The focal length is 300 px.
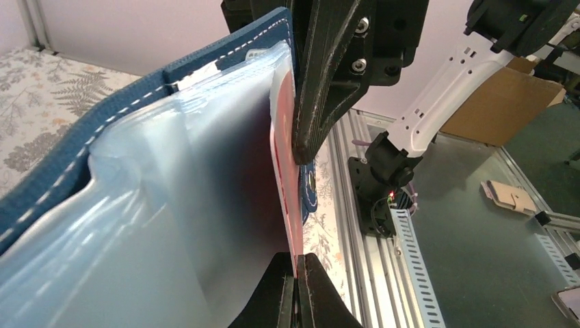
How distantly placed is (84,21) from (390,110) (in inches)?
31.33

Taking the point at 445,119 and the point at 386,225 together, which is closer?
the point at 445,119

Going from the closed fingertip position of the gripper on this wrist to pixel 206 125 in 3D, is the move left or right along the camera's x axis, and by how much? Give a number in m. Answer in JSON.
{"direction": "left", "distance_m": 0.026}

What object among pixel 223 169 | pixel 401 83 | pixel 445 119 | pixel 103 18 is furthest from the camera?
pixel 401 83

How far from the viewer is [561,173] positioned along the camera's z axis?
2.546 metres

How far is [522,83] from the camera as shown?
759 mm

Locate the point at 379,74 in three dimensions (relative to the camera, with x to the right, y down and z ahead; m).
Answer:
(0.047, -0.047, 0.157)

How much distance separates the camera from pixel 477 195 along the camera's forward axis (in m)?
0.721

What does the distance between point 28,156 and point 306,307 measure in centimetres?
58.0

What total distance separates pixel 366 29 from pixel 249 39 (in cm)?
6.8

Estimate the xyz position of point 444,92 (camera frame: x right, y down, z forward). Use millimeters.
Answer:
(225, -104, 433)

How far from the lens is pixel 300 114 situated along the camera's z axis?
103mm

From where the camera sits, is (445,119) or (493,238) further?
(493,238)

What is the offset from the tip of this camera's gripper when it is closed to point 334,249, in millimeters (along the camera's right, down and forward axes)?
(72, 114, 411)

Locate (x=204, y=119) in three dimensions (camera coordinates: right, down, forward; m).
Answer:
(-0.024, -0.012, 0.083)

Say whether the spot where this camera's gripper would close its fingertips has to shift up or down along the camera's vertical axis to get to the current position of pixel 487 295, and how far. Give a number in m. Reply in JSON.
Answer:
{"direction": "down", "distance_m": 0.203}

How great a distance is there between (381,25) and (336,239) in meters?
0.429

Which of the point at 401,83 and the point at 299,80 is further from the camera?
the point at 401,83

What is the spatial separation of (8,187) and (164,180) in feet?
1.666

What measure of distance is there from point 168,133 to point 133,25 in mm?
749

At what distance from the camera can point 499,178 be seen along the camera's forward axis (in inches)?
31.70

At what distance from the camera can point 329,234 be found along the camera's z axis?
52.6 centimetres

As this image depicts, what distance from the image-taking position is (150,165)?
7.4 cm

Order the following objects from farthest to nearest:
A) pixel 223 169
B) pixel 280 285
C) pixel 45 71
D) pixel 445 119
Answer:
pixel 45 71 → pixel 445 119 → pixel 223 169 → pixel 280 285

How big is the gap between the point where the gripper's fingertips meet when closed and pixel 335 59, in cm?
7.6

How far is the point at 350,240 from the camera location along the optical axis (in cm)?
52.8

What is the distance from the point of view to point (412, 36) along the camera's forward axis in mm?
150
